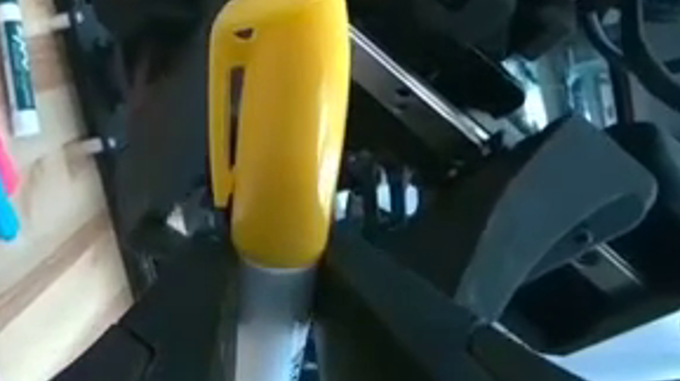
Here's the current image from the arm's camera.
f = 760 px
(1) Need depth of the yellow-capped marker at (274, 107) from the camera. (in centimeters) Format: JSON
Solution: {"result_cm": 8.5}
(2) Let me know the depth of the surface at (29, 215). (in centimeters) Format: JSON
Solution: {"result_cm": 50.5}
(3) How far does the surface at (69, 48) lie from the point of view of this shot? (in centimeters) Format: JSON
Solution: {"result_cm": 60.1}
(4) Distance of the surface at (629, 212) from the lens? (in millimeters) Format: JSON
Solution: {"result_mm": 169}
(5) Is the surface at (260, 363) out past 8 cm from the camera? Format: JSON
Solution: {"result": true}
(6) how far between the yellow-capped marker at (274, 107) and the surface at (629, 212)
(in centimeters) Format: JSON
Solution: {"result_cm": 10.8}
